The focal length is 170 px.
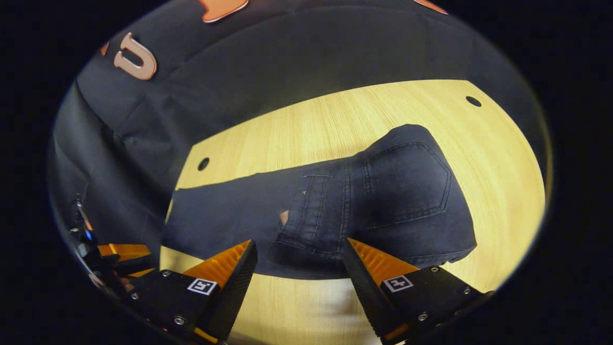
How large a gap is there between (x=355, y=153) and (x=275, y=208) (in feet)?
0.572

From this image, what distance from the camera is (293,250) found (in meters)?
0.194

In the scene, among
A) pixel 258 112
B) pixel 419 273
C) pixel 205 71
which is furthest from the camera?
pixel 258 112

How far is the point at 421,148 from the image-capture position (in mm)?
177

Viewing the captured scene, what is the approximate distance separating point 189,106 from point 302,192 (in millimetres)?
492

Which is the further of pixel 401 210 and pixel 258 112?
pixel 258 112

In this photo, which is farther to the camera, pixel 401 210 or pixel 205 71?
pixel 205 71

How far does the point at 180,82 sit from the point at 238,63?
0.656ft

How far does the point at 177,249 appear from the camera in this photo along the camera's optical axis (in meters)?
0.292

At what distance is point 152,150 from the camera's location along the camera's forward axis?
0.477 metres

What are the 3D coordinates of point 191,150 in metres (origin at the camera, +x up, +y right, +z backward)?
(0.115, -0.507, -0.619)

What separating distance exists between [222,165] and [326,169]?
0.937ft

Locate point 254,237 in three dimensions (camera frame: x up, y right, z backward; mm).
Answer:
(-119, -82, -243)

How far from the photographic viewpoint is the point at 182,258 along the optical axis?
27.4 centimetres

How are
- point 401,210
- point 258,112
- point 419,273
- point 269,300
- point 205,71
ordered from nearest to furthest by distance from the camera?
point 419,273
point 401,210
point 269,300
point 205,71
point 258,112

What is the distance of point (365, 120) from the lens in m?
0.330

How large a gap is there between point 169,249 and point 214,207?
0.229 meters

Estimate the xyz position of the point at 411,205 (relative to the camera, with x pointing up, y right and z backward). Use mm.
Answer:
(-39, 114, -156)

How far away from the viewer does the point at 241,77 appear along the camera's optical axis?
356 mm

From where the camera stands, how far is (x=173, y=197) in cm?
41.7

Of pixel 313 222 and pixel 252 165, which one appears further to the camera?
pixel 252 165

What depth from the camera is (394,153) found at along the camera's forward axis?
0.197 meters

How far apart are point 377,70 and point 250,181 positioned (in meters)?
0.449
